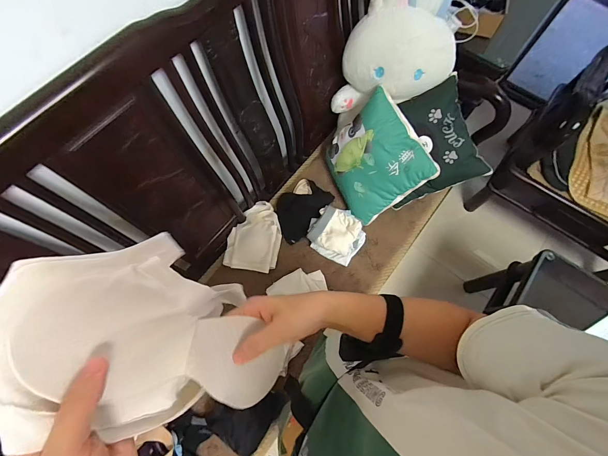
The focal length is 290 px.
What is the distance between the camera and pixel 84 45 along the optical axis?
491 mm

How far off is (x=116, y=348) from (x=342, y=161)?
2.997 feet

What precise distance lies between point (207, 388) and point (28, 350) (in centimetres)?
13.8

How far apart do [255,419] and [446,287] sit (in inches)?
43.11

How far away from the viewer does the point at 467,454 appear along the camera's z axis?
7.55 inches

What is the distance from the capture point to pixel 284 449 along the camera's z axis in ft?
1.403

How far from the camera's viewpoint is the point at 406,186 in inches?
36.96

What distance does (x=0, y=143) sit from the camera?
1.455 feet

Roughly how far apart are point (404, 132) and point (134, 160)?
74.9 centimetres

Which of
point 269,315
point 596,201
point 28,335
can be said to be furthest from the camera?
point 596,201

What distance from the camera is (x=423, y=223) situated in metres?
1.081

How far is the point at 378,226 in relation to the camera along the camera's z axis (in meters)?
1.084

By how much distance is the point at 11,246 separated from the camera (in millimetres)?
541

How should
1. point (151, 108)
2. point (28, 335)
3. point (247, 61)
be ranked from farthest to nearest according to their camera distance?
point (247, 61) → point (151, 108) → point (28, 335)

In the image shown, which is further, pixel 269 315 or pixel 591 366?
pixel 269 315

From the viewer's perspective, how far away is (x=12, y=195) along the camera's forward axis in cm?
49.0

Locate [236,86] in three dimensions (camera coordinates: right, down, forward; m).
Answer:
(-0.170, -0.354, 0.735)

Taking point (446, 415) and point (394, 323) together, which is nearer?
point (446, 415)

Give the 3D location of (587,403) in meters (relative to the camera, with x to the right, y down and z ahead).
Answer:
(0.167, 0.104, 0.174)

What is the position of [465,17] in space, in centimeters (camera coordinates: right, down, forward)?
(56.0, -73.2, 102.5)

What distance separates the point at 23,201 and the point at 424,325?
2.192 ft

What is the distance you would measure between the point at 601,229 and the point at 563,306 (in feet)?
1.292

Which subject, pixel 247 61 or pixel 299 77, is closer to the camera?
pixel 247 61
